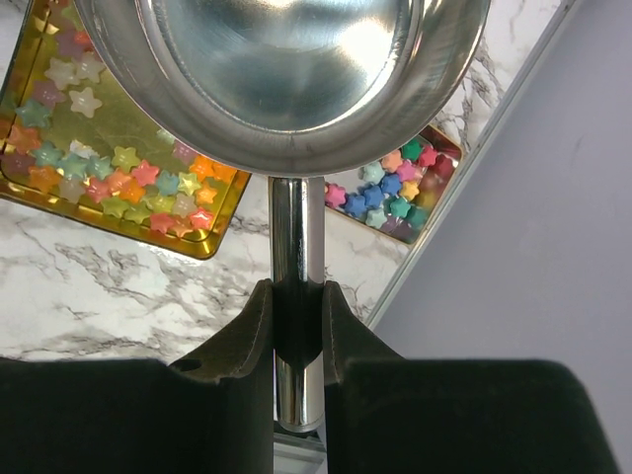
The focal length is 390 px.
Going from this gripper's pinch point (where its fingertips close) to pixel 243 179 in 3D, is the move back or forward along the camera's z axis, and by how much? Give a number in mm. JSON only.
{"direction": "forward", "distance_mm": 208}

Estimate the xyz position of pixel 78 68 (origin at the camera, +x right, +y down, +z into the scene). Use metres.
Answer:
(-0.180, -0.127, 0.286)

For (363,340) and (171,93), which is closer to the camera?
(363,340)

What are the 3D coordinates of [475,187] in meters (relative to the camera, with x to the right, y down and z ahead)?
(0.200, -0.066, 0.493)

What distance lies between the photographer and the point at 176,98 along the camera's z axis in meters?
0.115

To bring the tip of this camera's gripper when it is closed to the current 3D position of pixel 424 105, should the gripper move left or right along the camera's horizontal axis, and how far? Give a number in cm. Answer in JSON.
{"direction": "right", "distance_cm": 3.9}

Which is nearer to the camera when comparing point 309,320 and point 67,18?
point 309,320

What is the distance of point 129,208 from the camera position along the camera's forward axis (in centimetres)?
33.3

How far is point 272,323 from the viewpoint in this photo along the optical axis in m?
0.109

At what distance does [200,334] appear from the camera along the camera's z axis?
0.405 meters

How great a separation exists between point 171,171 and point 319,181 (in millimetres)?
250

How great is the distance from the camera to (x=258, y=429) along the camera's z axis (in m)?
0.079

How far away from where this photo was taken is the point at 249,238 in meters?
0.392

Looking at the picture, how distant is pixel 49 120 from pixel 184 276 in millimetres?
170

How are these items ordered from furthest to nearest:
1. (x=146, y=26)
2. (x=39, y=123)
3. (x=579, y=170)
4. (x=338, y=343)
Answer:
(x=579, y=170) → (x=39, y=123) → (x=146, y=26) → (x=338, y=343)

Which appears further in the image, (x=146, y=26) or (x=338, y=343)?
(x=146, y=26)

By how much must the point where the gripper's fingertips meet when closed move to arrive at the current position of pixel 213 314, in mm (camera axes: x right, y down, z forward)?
(-103, 59, 255)

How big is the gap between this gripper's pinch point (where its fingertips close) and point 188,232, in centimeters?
23.9

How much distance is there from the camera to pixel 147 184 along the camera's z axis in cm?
33.2

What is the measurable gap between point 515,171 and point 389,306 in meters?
0.232

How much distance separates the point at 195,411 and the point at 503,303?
0.414m

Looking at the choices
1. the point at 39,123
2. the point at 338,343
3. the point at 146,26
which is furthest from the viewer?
the point at 39,123

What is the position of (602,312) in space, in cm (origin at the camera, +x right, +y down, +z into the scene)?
(24.4, 6.3, 32.9)

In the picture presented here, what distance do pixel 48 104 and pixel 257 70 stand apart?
0.253 meters

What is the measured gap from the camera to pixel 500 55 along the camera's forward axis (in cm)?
43.4

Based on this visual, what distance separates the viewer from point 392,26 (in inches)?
4.80

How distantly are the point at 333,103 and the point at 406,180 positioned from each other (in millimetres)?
309
